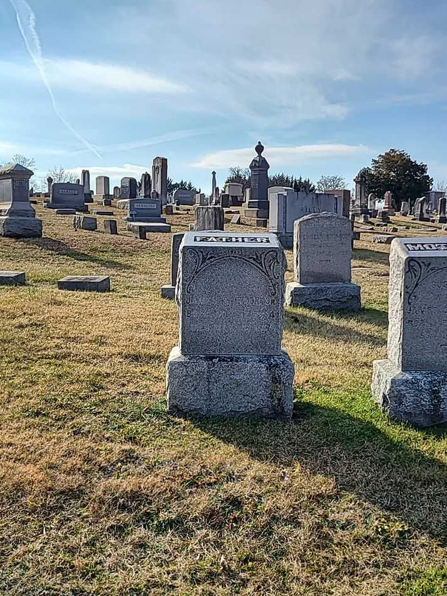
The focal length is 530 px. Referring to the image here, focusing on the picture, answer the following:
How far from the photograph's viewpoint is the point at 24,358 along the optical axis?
5223mm

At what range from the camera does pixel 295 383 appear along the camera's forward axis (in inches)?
193

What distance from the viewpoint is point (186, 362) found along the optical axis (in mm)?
4114

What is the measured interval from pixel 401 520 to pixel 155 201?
62.6 ft

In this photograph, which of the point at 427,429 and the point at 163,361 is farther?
the point at 163,361

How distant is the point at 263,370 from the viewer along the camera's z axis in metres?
4.10

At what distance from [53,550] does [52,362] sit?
2.75m

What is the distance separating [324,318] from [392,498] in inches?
204

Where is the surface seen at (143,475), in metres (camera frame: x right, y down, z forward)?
(-0.50, 1.10, 3.26)

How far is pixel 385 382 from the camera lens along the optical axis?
4.19m

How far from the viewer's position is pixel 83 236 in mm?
14912

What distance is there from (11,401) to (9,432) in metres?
0.59

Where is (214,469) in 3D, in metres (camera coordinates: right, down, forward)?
(-0.06, 1.09, 3.35)

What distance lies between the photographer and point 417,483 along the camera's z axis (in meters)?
3.23

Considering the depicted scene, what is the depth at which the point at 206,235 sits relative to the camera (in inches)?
177

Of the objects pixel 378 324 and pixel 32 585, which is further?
pixel 378 324

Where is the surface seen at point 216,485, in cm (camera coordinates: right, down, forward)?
(-4, 113, 318)

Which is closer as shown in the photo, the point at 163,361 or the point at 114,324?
the point at 163,361

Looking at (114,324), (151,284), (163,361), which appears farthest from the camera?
(151,284)

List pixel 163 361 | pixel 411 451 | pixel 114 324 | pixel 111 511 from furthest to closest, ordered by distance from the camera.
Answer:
pixel 114 324 > pixel 163 361 > pixel 411 451 > pixel 111 511

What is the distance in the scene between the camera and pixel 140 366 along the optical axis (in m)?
5.22

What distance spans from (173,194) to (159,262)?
1017 inches

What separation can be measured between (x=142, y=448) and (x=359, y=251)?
43.0 ft
